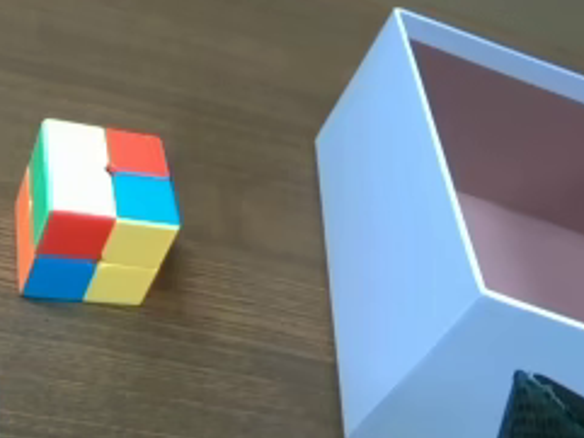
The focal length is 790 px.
The spot at pixel [275, 49] appears at a camera distance of 20.5 inches.
The spot at pixel [253, 354] sits 13.0 inches from the camera.
A string stretched from the spot at pixel [30, 52] to the spot at pixel [376, 3] would measure 12.7 inches.
In the depth comparison of the spot at pixel [30, 52] and the spot at pixel [376, 3], the closer one is the spot at pixel [30, 52].
The distance from the camera to the spot at pixel [95, 173] comes out to 11.3 inches.
The spot at pixel [391, 235] appears at a camera distance of 13.2 inches.
The spot at pixel [204, 233] has a depth from the camera of 14.4 inches.
The distance separating the spot at pixel [253, 354] and the spot at pixel [204, 233] is roughly 2.5 inches.
